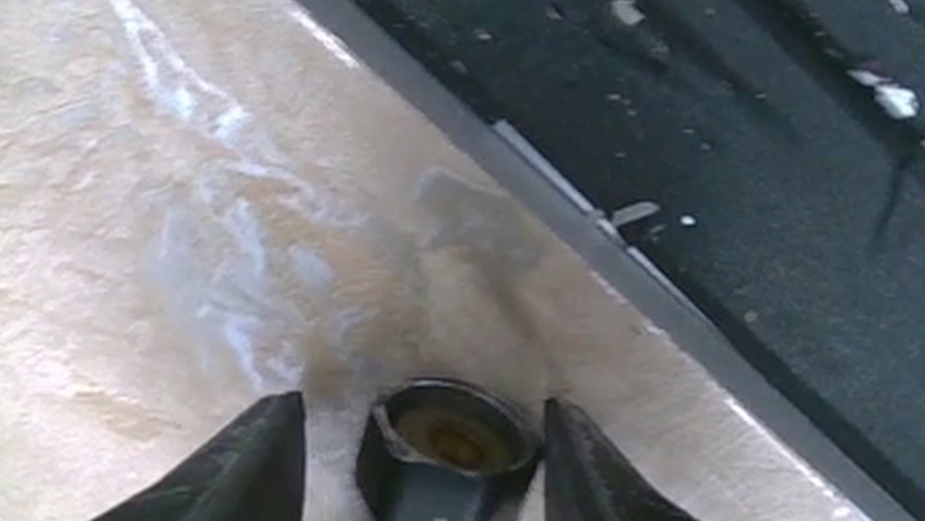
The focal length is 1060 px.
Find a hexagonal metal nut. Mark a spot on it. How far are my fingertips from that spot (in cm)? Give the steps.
Where the fingertips would meet: pixel (422, 425), depth ≈ 14.8 cm
Hexagonal metal nut: pixel (449, 457), depth ≈ 13.6 cm
Forward = object depth − fingertip depth = 13.6 − 14.8 = -1.2 cm
Right of the fingertips ≈ 0.4 cm
Down from the fingertips ≈ 0.2 cm
Distance = √(forward² + right² + down²) = √((-1.2)² + 0.4² + 0.2²) = 1.3 cm
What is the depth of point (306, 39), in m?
0.135
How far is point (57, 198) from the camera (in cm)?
14.8
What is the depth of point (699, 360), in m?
0.146
